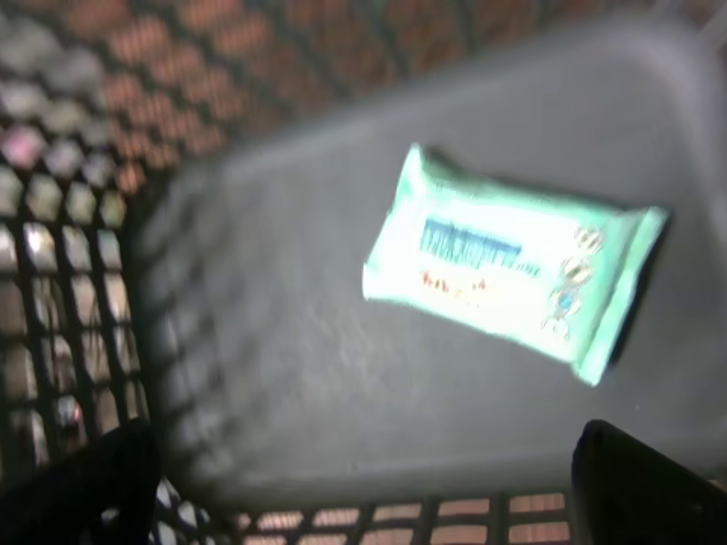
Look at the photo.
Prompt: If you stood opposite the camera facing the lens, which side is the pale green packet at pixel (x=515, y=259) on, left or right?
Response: left

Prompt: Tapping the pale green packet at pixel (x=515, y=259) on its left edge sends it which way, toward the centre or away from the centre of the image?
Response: away from the centre

